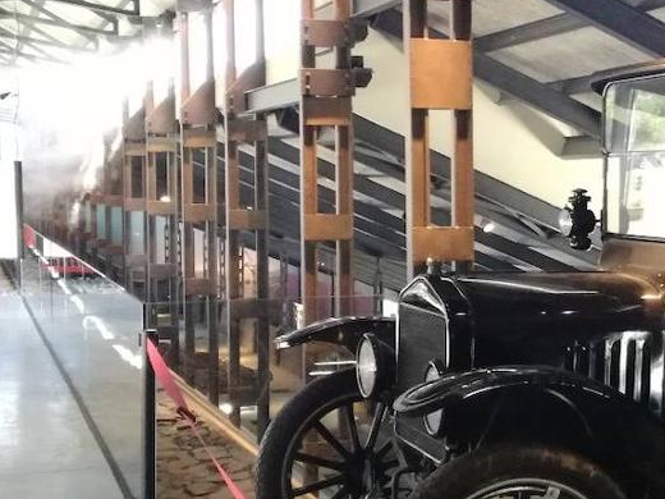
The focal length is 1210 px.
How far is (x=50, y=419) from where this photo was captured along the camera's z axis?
796cm

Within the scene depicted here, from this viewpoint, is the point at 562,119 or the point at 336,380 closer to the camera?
the point at 336,380

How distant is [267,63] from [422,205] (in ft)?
14.4

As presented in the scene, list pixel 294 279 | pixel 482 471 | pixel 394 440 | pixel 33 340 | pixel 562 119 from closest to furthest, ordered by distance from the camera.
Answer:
pixel 482 471
pixel 394 440
pixel 562 119
pixel 33 340
pixel 294 279

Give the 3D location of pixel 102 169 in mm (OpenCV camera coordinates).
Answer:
(-3216, -1120, 17955)

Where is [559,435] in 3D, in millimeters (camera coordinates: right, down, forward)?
(635, 523, 3330)

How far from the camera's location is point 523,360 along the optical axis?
11.7 feet

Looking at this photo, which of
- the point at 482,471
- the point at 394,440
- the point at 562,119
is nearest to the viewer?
the point at 482,471

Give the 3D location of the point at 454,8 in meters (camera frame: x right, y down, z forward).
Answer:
(0.58, -1.14, 5.76)

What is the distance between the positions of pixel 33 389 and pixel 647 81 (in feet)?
20.3

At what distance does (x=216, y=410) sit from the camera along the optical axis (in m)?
6.60

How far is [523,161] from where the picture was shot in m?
8.91

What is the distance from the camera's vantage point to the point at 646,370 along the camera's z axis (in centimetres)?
360

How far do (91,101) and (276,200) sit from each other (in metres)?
6.07

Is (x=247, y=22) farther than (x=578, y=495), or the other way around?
(x=247, y=22)

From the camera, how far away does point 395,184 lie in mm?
11217

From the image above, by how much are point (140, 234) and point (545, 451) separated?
1280 centimetres

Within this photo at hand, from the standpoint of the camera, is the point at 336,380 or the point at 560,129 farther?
the point at 560,129

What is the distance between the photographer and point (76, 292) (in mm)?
9348

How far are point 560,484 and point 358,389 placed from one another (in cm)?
137

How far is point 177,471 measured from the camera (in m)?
6.33

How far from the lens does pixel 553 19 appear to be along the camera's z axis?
7.21 meters

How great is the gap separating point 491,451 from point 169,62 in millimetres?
10780
